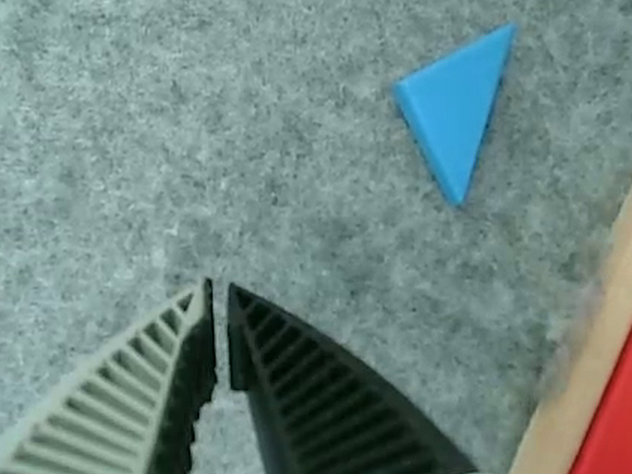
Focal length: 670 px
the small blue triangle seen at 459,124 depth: 17.1cm.
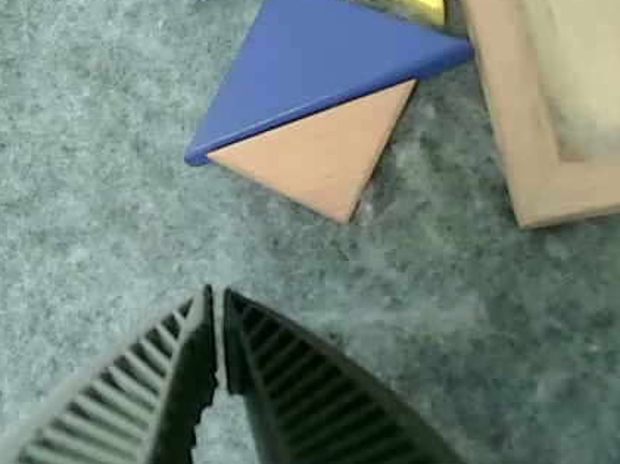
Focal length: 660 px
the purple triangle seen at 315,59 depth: 14.4cm.
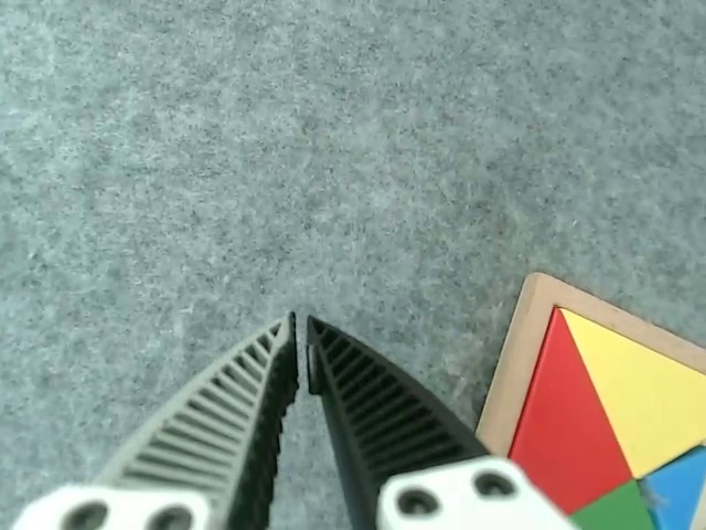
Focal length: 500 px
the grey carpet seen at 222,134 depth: 19.8cm.
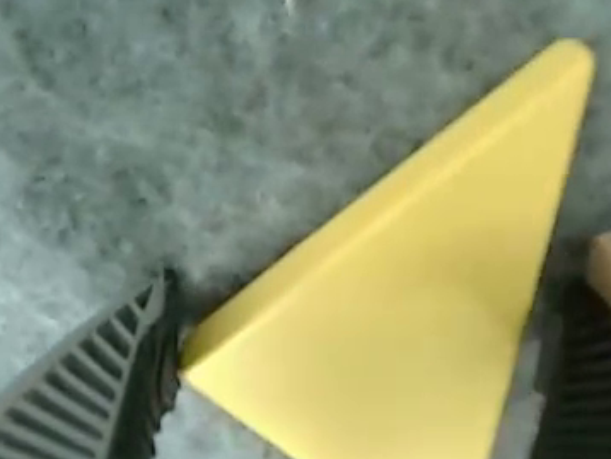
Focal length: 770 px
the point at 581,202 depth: 12.4cm.
